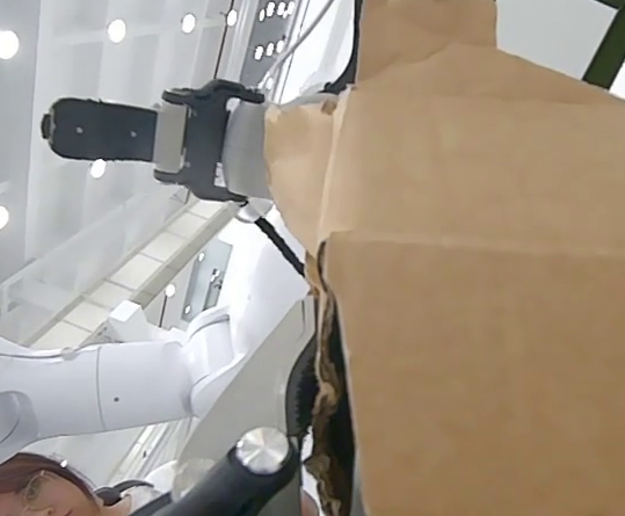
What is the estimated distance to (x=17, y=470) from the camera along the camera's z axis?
2.548ft

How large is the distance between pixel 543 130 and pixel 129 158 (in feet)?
0.503

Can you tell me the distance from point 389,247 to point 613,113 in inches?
3.21

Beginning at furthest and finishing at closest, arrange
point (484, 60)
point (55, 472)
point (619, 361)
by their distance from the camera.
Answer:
point (55, 472)
point (484, 60)
point (619, 361)

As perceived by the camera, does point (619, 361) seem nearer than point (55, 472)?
Yes

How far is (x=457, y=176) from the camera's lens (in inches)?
3.55

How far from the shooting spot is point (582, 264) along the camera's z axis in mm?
71

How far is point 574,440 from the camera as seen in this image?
0.060m

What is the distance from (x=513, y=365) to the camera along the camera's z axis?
2.57 inches

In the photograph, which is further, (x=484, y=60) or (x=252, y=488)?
(x=484, y=60)

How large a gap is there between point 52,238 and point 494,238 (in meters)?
5.766

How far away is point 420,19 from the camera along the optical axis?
0.143 metres

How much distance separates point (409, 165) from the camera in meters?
0.094

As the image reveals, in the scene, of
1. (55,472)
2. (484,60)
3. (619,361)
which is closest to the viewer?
(619,361)

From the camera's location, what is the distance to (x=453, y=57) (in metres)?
0.133

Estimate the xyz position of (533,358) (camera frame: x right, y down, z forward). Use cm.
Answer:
(2.7, 1.2, 6.5)

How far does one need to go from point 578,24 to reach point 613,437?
3.901ft

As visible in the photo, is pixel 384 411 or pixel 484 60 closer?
pixel 384 411

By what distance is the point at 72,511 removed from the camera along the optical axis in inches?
31.16

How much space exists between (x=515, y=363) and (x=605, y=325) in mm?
13

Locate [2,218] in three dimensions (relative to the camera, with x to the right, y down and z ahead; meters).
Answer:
(-2.583, -0.337, 4.747)

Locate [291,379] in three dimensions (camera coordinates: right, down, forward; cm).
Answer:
(-0.4, 2.2, 10.0)
